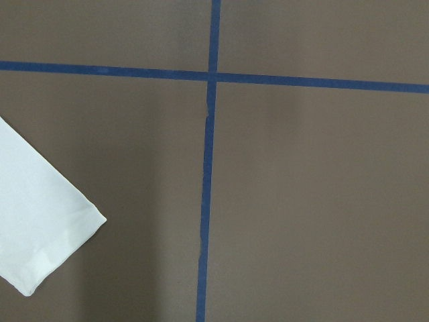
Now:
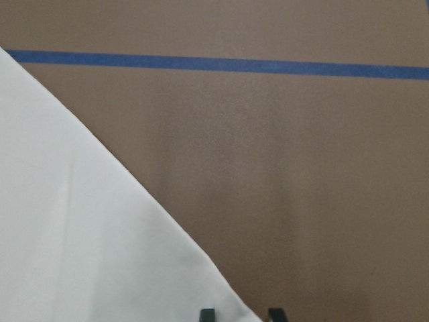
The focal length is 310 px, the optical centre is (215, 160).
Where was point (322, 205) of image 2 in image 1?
[127, 155]
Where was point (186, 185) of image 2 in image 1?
[56, 145]
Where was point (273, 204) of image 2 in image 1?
[101, 155]
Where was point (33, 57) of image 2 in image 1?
out of view
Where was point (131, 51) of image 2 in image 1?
[17, 59]
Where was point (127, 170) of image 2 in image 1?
[23, 137]
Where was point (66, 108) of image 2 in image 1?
out of view
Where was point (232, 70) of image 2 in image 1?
[81, 73]
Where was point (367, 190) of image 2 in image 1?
[151, 147]
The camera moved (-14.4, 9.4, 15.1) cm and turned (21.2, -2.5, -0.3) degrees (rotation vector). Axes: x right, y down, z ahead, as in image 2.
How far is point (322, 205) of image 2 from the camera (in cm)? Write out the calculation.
Same point in image 1: (127, 155)
Lens distortion: small
With the camera's turn undone = (127, 155) rotated by (-21.2, 2.5, 0.3) degrees = (136, 273)
Parallax in x = 136 − 322 = -186 px
Pixels from centre = 136 − 215 = -79 px
Depth = (focal length × move right − pixels from centre × move ahead) / parallax = (310 × (-14.4) − (-79) × 15.1) / (-186) = (-4464 − (-1192.9)) / (-186) = -3271.1 / (-186) = 17.6 cm
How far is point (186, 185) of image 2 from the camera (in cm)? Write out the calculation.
Same point in image 1: (56, 145)
Lens distortion: small
With the camera's turn undone = (56, 145) rotated by (-21.2, 2.5, 0.3) degrees = (65, 261)
Parallax in x = 65 − 186 = -121 px
Pixels from centre = 65 − 215 = -150 px
Depth = (focal length × move right − pixels from centre × move ahead) / parallax = (310 × (-14.4) − (-150) × 15.1) / (-121) = (-4464 − (-2265)) / (-121) = -2199 / (-121) = 18.2 cm
